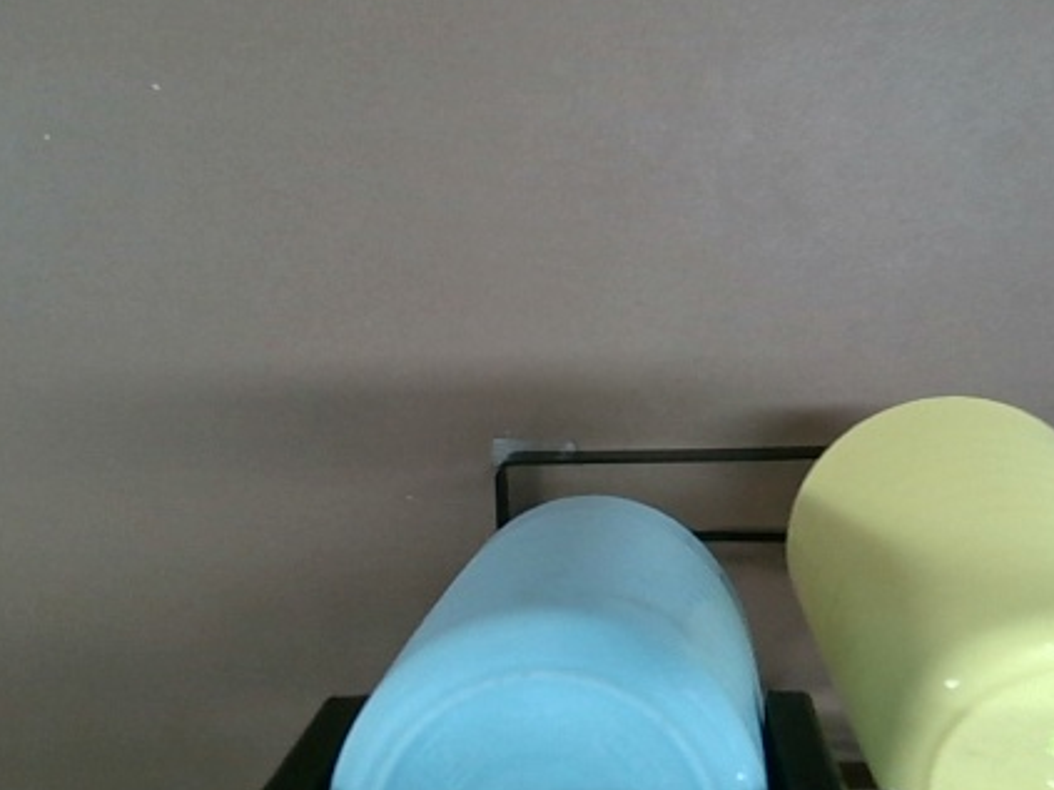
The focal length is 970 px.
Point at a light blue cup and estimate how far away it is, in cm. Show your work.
Position in the image: (549, 788)
Edges: (355, 726), (758, 726)
Size in pixels = 758 - 355 = 403 px
Real size ~ 5.3 cm
Depth = focal length * real size / size in pixels = 970 * 5.3 / 403 = 12.8 cm
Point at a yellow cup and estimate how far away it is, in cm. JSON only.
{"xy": [1017, 671], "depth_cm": 15.1}
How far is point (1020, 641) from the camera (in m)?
0.152
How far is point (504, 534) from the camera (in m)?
0.182
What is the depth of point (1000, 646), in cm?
15.3
